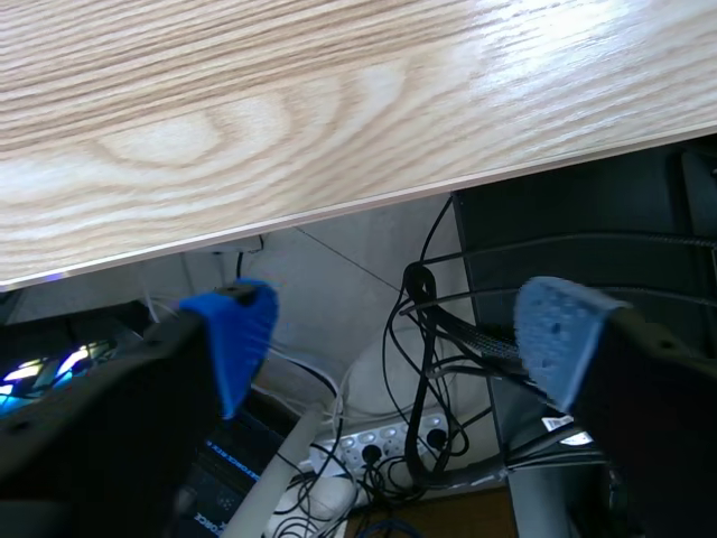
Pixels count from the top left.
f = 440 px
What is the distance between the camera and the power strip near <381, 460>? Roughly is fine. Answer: Approx. 85 cm.
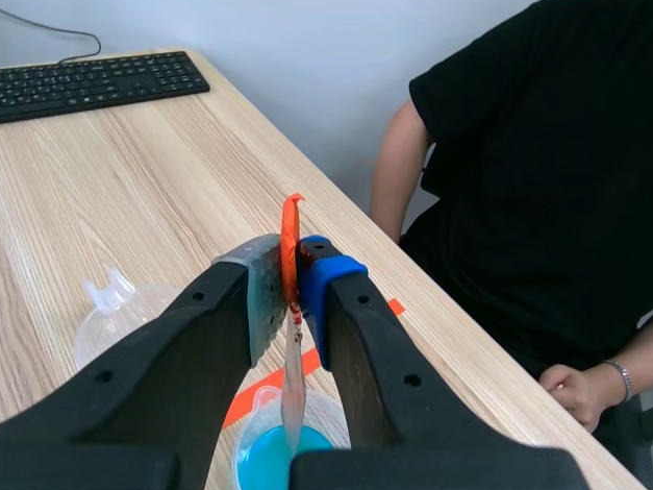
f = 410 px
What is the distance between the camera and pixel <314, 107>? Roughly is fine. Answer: Approx. 85 cm.
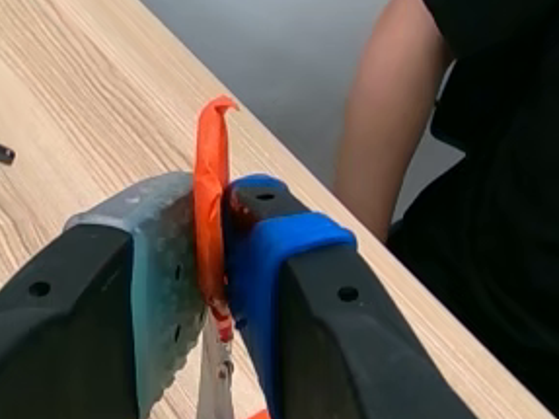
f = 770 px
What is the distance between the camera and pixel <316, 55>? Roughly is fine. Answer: Approx. 93 cm.
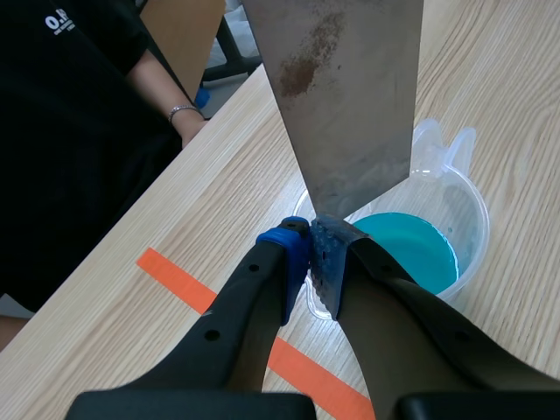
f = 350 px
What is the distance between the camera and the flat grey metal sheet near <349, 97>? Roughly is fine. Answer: Approx. 9 cm.
